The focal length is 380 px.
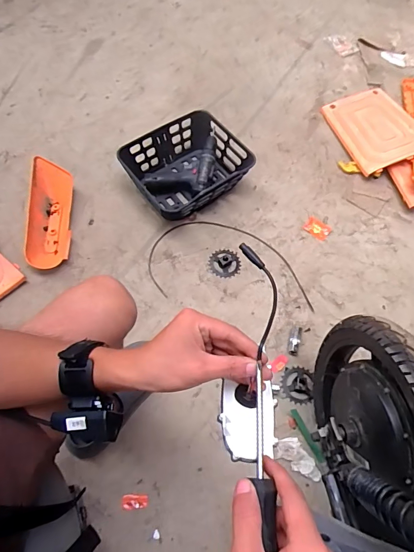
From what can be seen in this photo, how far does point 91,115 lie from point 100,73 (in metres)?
0.198

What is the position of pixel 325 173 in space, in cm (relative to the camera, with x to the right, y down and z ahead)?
(37.8, -32.6, 120.0)

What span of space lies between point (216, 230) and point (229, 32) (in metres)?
0.943

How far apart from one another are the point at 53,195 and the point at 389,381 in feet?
3.117

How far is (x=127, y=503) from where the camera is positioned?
76.6 centimetres

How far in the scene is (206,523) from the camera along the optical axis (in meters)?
0.751

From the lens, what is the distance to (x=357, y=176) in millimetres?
1197

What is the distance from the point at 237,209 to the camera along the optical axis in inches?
43.65

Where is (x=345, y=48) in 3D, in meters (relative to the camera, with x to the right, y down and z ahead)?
(0.552, -0.907, 1.498)

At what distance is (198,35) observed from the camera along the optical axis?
148.1 centimetres

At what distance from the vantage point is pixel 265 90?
136.5 cm

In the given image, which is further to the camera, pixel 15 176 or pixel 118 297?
pixel 15 176

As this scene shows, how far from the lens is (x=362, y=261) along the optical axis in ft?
3.497

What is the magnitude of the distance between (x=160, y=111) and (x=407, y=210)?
2.852ft

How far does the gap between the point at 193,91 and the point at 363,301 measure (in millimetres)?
926

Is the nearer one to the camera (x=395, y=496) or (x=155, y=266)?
(x=395, y=496)

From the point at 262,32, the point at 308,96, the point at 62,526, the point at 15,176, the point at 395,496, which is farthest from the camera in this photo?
the point at 262,32

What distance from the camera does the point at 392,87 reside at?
1409 mm

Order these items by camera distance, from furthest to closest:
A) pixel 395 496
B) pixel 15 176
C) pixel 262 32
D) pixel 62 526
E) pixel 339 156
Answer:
pixel 262 32, pixel 339 156, pixel 15 176, pixel 62 526, pixel 395 496

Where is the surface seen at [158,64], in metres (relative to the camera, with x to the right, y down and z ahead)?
(-0.181, -0.796, 1.415)

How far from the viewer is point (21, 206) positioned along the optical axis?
3.503ft

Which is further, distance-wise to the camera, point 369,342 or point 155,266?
point 155,266

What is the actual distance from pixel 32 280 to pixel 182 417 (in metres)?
0.520
